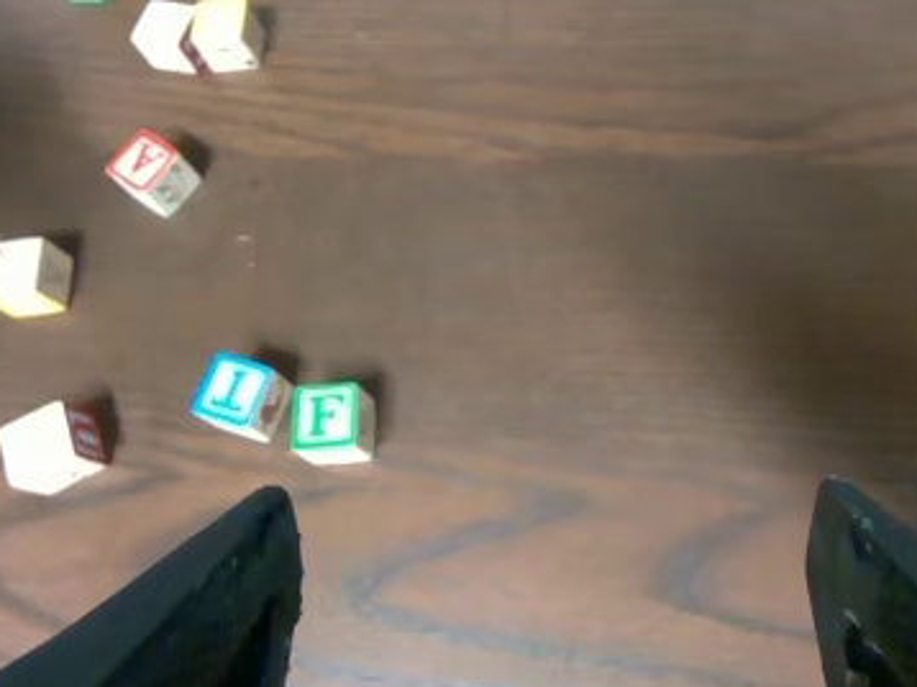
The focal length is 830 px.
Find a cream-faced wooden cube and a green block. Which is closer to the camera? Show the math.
Cream-faced wooden cube: pixel (24, 290), depth ≈ 41.5 cm
Green block: pixel (331, 408), depth ≈ 37.3 cm
Comparison: 37.3 < 41.5
Closer to the camera: green block
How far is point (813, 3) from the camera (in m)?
0.480
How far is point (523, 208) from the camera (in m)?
0.441
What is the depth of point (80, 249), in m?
0.455
